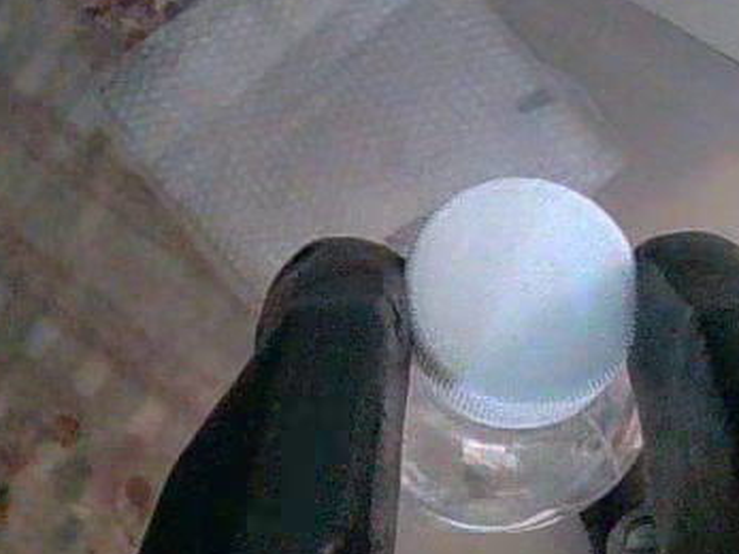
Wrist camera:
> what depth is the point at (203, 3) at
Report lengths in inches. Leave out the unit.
26
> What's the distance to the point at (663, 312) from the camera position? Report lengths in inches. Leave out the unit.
3
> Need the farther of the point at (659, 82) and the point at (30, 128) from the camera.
point at (30, 128)
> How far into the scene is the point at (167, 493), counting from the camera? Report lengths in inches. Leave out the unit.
3
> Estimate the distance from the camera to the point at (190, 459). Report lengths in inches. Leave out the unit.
3
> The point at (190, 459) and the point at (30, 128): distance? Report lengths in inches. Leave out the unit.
27
